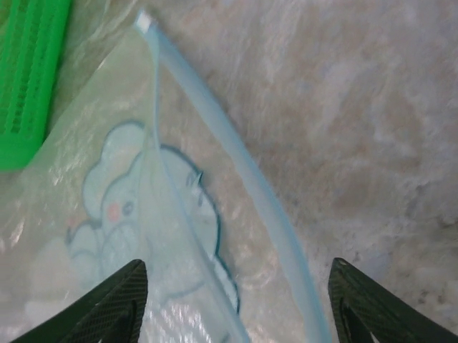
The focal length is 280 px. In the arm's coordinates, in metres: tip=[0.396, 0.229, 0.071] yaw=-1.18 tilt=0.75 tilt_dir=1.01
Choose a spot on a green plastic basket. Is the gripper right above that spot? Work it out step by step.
Green plastic basket: pixel (32, 28)
Spot straight below the gripper: (292, 250)
Gap right in the image ≈ -0.219 m
Gap up in the image ≈ 0.183 m
Image right, in the arm's axes = (cos(yaw), sin(yaw)) = (cos(-1.18), sin(-1.18)) = (0.381, -0.925)
Image up, in the arm's axes = (-sin(yaw), cos(yaw)) = (0.925, 0.381)
Move = gap right · image right + gap up · image up = -0.219 · (0.381, -0.925) + 0.183 · (0.925, 0.381) = (0.086, 0.272) m
New position = tip + move = (0.396, 0.229) + (0.086, 0.272) = (0.482, 0.501) m
Length of the move = √(0.086² + 0.272²) = 0.285 m
Lined up (within 0.02 m)? 0.285 ≥ 0.02, so no
